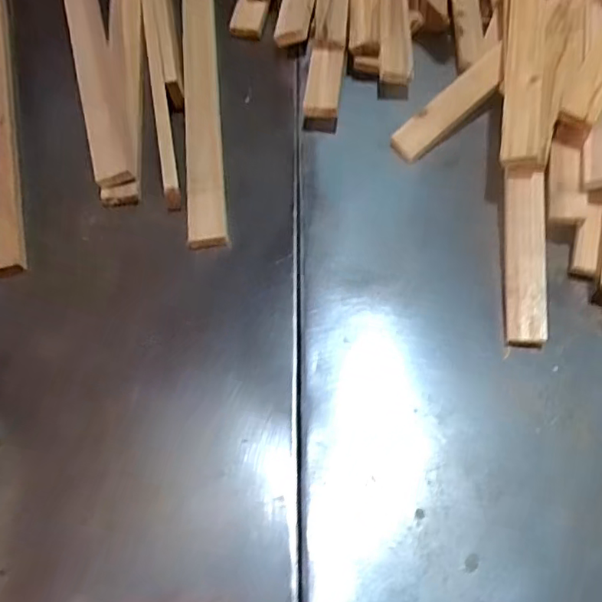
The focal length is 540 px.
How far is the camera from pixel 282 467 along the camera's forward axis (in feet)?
1.658

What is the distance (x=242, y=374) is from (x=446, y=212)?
0.981 feet

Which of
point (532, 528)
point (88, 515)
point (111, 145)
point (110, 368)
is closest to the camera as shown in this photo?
point (532, 528)

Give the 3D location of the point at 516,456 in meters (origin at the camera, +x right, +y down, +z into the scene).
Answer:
(0.207, 0.150, 0.485)

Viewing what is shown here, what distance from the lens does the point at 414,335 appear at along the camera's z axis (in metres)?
0.564

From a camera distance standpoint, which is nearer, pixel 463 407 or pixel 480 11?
pixel 463 407

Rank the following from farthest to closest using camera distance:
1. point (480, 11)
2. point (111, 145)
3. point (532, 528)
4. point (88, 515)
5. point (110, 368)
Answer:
point (480, 11) > point (111, 145) > point (110, 368) > point (88, 515) > point (532, 528)

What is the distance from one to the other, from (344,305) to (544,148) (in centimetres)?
27.5

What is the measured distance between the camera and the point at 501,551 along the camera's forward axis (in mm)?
445

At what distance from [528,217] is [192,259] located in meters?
0.368

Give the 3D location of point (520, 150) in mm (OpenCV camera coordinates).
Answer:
(232, -156, 569)

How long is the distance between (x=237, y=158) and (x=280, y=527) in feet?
1.380

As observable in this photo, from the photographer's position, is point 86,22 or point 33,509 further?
point 86,22

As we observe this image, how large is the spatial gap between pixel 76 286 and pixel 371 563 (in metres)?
0.416

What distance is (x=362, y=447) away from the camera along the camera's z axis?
1.663 ft

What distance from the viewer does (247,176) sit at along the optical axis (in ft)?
2.187

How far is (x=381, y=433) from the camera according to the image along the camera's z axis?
513mm

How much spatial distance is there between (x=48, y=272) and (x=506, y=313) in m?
0.487

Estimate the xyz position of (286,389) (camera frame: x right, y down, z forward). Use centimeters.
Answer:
(-1.4, 9.0, 54.3)

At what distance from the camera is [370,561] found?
1.496 ft

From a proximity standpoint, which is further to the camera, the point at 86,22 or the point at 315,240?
the point at 86,22

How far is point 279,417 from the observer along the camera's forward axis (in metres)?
0.531

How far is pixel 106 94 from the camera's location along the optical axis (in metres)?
0.717
